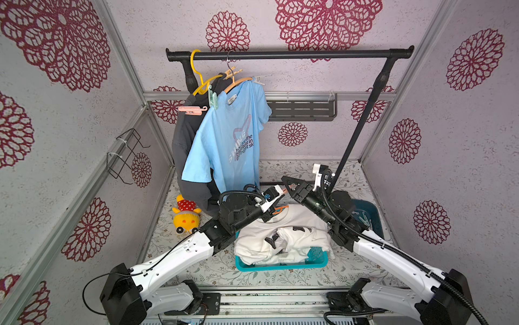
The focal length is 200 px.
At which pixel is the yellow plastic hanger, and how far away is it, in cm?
(204, 87), 62.0 cm
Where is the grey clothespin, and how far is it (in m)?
(258, 80), 0.688 m
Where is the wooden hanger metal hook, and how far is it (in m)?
(234, 83), 0.587 m
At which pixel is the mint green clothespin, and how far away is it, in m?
(212, 96), 0.498 m
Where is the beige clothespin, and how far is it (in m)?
(228, 73), 0.693 m
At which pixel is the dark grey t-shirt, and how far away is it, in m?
(185, 127), 0.569 m
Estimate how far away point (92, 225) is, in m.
0.686
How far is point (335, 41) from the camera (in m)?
0.795
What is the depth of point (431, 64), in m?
0.797
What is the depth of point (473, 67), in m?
0.632
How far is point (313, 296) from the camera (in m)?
0.793
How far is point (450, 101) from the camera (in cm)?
71.3
